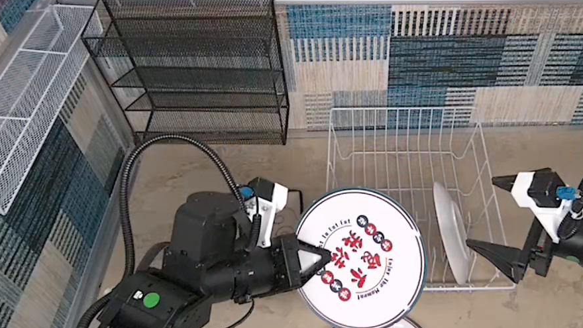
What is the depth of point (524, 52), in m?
1.108
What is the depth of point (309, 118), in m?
1.233
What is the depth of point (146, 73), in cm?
110.9
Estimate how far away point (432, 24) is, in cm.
105.3
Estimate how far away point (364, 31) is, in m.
1.059
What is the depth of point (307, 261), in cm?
66.7
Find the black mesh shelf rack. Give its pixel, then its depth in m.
(184, 69), 1.117 m
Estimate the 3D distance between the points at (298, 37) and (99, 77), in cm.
44.5
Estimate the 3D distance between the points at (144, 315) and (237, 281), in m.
0.117
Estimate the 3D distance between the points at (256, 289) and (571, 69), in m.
0.910
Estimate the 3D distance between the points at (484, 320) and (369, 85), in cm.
57.0
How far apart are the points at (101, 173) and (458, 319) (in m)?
0.842
